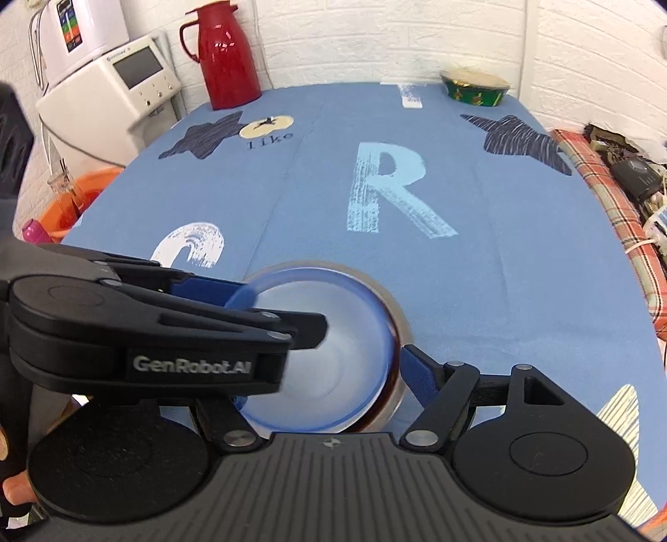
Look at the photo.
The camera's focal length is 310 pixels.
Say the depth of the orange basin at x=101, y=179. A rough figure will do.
0.73 m.

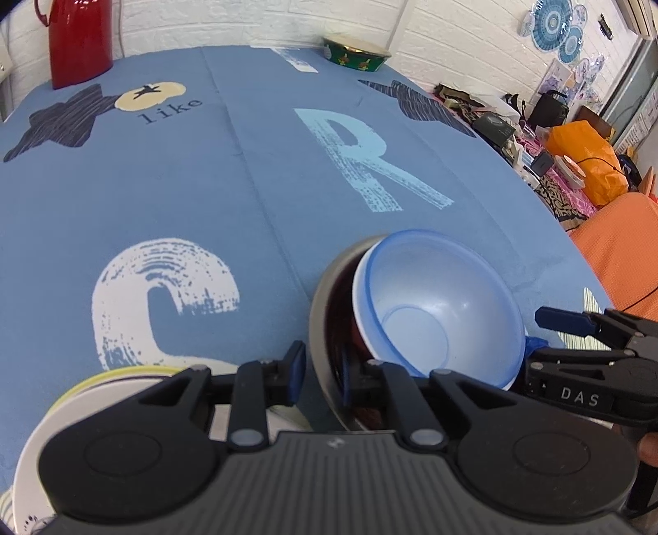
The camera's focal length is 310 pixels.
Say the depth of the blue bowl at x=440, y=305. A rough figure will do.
0.19 m.

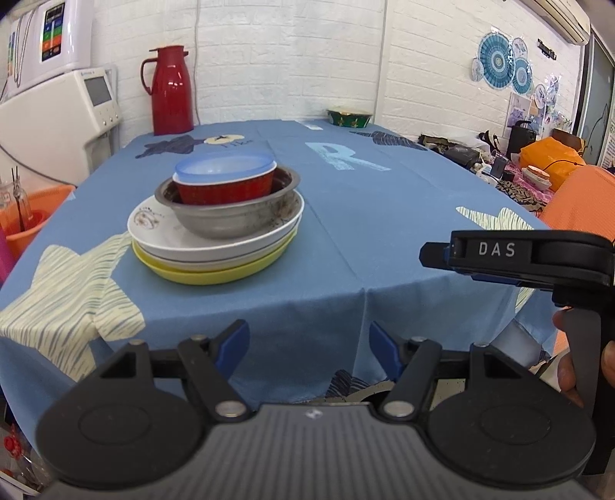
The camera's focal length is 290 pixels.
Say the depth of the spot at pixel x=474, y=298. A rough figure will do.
0.31 m.

